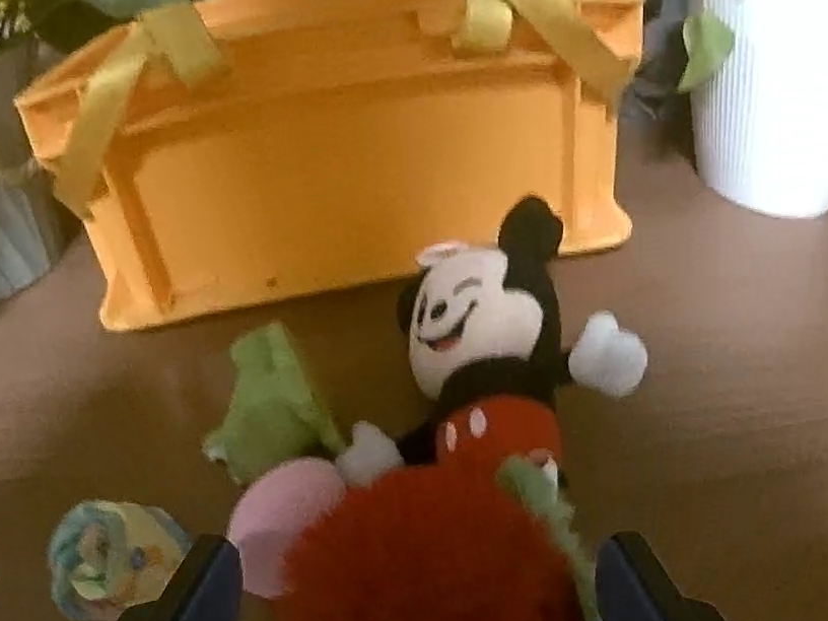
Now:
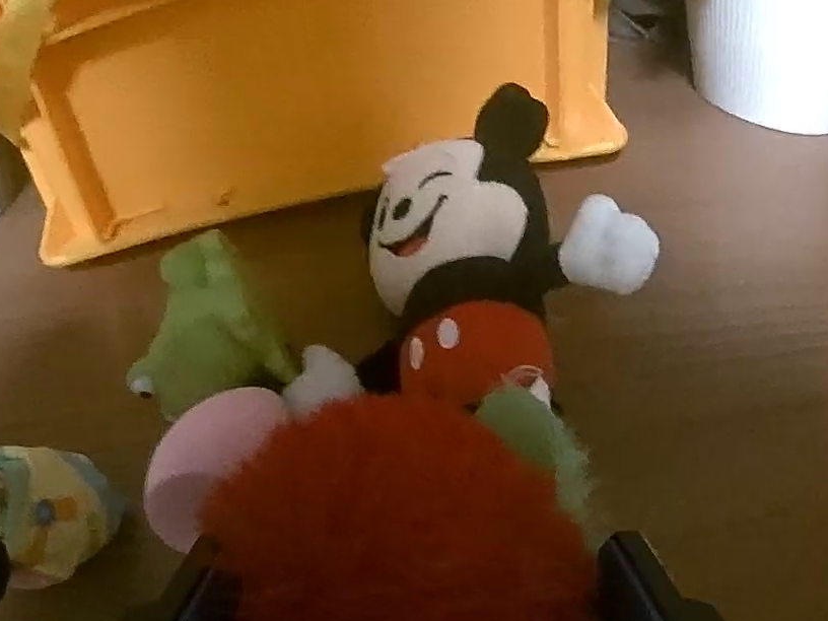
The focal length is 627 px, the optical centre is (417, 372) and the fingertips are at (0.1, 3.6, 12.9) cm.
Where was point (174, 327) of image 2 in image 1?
[243, 405]
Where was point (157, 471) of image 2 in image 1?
[238, 528]
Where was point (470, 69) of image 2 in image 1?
[496, 172]
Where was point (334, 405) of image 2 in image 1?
[380, 474]
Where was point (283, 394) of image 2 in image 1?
[336, 463]
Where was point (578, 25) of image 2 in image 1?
[592, 131]
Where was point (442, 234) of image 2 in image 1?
[473, 336]
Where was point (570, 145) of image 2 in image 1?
[582, 239]
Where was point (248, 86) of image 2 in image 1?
[298, 183]
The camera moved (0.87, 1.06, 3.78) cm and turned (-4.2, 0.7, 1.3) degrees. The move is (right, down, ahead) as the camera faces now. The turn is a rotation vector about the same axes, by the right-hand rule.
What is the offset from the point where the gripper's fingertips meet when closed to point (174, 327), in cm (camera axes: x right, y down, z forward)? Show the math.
In image 1: (243, 405)
Lens distortion: too large to triangulate
Depth by eye: about 17.5 cm
Right of the camera: about -7.2 cm
Down from the camera: about -1.3 cm
From the fingertips = (right, down, depth) - fingertips = (-7.2, -1.3, 17.5) - (0.1, 3.6, 12.9) = (-7.3, -4.9, 4.6) cm
Between the fingers? no
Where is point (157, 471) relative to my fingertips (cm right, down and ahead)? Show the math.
In image 1: (238, 528)
Lens distortion: noticeable, but triangulation still works here
Without the rotation = (238, 528) rotated by (4.2, -0.7, -1.3) degrees = (236, 484)
Shift in x = 236 - 157 = 79 px
Pixels from centre = 236 - 417 = -181 px
Depth = (focal length * move right - pixels from centre * move ahead) / shift = (627 * 0.87 - (-181) * 3.78) / 79 = (545.49 - (-684.18)) / 79 = 1229.67 / 79 = 15.6 cm
Right of the camera: about -7.0 cm
Down from the camera: about 2.6 cm
From the fingertips = (right, down, depth) - fingertips = (-7.0, 2.6, 15.6) - (0.1, 3.6, 12.9) = (-7.1, -1.0, 2.7) cm
Between the fingers? no
